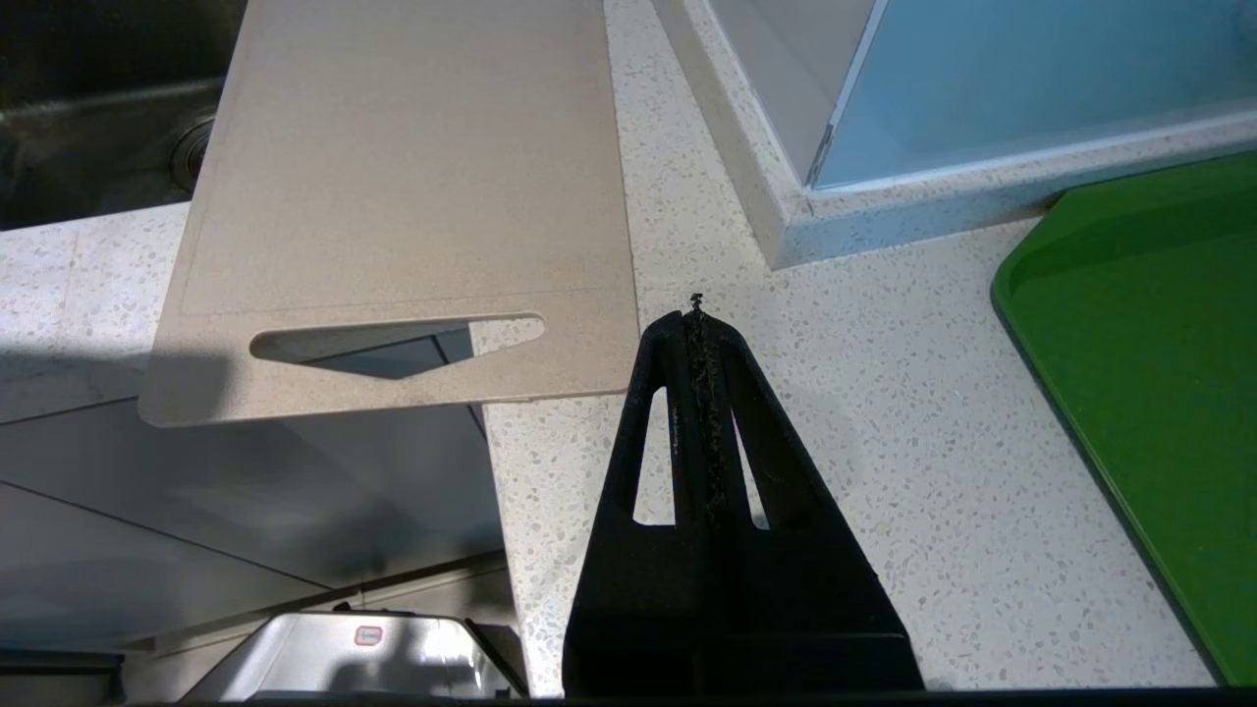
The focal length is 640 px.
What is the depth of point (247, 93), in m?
0.416
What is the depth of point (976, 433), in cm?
32.7
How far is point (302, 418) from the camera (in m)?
0.307
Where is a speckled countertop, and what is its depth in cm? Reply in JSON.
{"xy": [885, 411], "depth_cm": 32.9}
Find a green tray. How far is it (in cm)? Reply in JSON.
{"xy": [1160, 393], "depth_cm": 34.8}
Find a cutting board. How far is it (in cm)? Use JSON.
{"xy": [413, 176], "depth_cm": 38.3}
